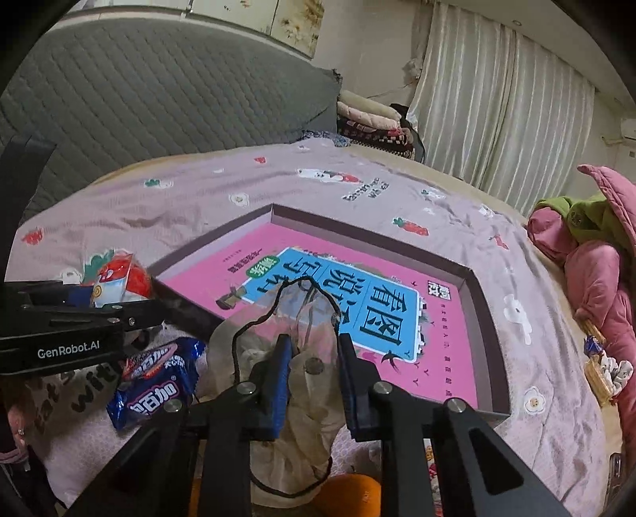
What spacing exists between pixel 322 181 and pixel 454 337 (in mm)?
458

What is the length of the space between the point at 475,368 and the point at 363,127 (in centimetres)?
192.4

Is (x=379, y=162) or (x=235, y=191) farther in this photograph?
(x=379, y=162)

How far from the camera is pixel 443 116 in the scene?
191.2 centimetres

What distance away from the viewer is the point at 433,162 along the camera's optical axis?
7.368 ft

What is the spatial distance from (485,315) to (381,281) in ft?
0.415

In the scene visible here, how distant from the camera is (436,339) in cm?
20.6

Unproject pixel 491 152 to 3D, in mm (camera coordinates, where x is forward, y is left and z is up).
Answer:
(1837, -1866, 1339)

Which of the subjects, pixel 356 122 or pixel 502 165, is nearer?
pixel 356 122

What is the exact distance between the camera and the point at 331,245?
1.070 ft

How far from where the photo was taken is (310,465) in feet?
0.252

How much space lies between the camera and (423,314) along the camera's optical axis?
0.235m

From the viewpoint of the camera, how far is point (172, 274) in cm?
20.5

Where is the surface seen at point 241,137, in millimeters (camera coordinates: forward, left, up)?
(883, 318, 599)

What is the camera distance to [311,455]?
0.080 metres

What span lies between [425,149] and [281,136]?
1.854 metres

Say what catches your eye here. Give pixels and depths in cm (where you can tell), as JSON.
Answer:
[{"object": "blue snack packet", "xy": [155, 394], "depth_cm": 9.9}, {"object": "bedspread", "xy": [556, 398]}, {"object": "book", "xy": [357, 310], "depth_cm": 22.3}, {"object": "pouch", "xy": [302, 318], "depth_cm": 12.2}, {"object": "box", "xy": [485, 350], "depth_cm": 18.2}, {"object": "egg", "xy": [127, 278], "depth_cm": 12.9}]

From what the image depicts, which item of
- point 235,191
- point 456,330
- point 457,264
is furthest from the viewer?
point 235,191
